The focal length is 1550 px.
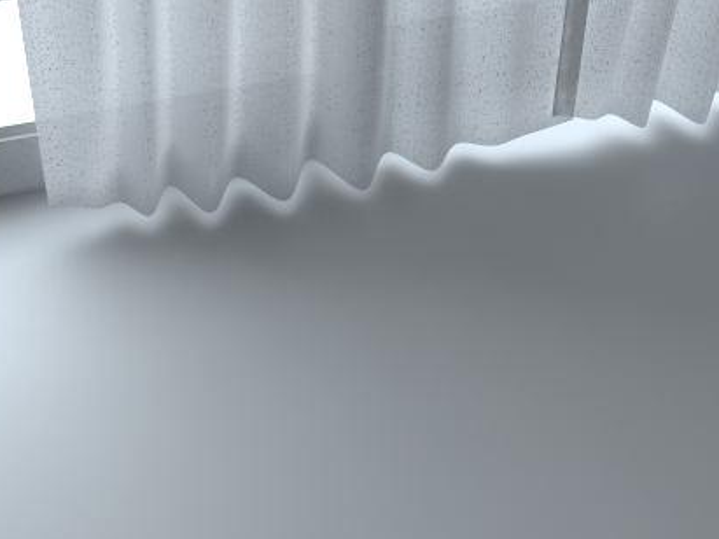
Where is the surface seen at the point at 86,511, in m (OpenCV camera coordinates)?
(-0.27, 0.24, 1.55)

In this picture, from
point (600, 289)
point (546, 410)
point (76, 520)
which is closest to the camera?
point (76, 520)

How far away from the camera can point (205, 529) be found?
5.07ft

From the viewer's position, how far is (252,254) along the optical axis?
1777 millimetres

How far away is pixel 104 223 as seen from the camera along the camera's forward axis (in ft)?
5.90

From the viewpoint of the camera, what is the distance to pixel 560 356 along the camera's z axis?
1.70 meters

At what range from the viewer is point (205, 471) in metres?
1.59

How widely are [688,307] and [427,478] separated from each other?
1.19 ft

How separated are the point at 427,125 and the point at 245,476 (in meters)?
0.47

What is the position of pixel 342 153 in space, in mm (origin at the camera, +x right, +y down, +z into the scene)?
(-19, -133, 1813)

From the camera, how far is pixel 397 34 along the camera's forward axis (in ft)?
5.71

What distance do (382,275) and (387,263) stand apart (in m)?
0.02

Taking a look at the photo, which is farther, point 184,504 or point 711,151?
point 711,151

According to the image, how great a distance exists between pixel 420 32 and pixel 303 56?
133mm

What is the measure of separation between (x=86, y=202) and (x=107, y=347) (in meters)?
0.18

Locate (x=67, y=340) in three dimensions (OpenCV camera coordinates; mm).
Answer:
(-315, 79, 1687)

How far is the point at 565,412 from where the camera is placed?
5.43 feet

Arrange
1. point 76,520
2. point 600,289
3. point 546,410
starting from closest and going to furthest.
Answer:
point 76,520 < point 546,410 < point 600,289

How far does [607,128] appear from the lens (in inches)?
76.0

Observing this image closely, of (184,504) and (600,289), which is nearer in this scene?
(184,504)

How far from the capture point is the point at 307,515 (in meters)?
1.56

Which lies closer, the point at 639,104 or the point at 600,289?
the point at 600,289

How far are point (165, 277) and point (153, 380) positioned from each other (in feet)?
0.46
